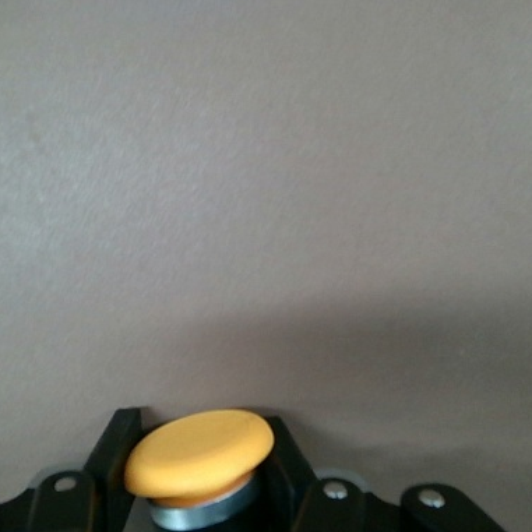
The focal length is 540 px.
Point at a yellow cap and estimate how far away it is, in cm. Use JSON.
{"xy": [198, 455], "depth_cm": 12.7}
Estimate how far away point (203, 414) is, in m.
0.150
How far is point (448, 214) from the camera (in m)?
0.153
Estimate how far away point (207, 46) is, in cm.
15.8
